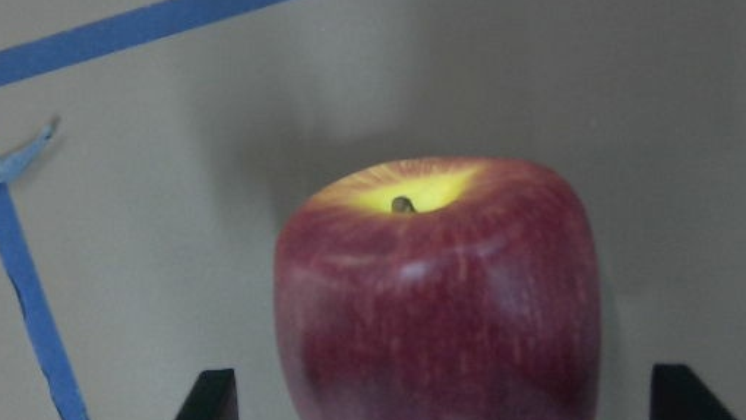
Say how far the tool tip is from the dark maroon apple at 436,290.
Around 0.03m, I'd say.
